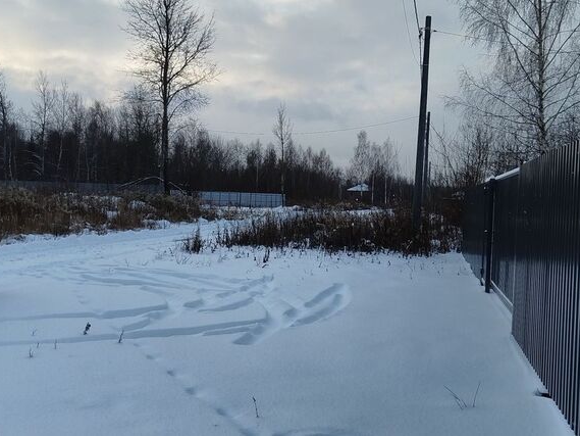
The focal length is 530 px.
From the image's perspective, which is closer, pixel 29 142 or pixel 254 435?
pixel 254 435

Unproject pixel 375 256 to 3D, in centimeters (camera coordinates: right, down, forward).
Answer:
(202, 91, 1255)

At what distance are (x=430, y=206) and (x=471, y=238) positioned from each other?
845 cm

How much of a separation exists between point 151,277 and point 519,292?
5699 millimetres

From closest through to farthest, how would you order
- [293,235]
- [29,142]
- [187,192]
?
[293,235] → [187,192] → [29,142]

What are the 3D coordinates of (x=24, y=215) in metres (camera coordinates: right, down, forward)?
(-8.37, -0.06, 16.98)

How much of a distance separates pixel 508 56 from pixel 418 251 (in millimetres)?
9218

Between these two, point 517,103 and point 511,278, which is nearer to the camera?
point 511,278

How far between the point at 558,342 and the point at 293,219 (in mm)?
12943

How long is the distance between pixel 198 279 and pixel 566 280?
613 cm

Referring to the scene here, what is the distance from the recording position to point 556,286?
381 cm

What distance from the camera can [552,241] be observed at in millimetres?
3925

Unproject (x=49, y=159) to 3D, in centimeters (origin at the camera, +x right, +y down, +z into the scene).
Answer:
(-2840, -686, 6342)

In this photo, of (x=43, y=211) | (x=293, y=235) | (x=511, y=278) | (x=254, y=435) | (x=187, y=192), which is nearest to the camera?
(x=254, y=435)

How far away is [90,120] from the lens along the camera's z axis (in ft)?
229

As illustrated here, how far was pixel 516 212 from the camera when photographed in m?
5.85

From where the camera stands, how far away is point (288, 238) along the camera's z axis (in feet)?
48.3

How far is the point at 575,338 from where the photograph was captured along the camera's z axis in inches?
128

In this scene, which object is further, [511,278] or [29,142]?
[29,142]

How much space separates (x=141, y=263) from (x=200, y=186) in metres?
57.4

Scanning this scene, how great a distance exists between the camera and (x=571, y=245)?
3.42 metres

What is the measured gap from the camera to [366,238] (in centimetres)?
1406

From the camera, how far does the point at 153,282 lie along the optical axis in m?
8.24
